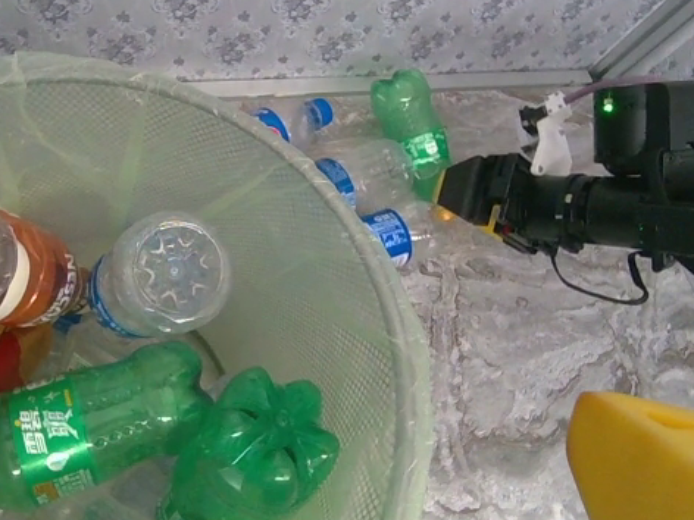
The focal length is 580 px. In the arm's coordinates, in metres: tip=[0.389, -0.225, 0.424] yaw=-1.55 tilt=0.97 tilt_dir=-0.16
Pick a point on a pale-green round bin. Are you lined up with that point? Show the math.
Pale-green round bin: pixel (161, 138)
Going straight down, the gripper lands at: (162, 493)
Offset right in the image ≈ -0.021 m
Offset up in the image ≈ 0.155 m
Image right, in the arm's axes = (cos(yaw), sin(yaw)) = (cos(-1.55), sin(-1.55)) = (0.021, -1.000)
Image up, in the arm's axes = (-sin(yaw), cos(yaw)) = (1.000, 0.021)
Move = offset right × image right + offset up × image up = -0.021 × (0.021, -1.000) + 0.155 × (1.000, 0.021) = (0.155, 0.024) m
Goal = tip + move = (0.389, -0.225) + (0.155, 0.024) = (0.544, -0.201) m
Distance to move = √(0.155² + 0.024²) = 0.157 m
Lined up (within 0.02 m)? 0.157 ≥ 0.02, so no
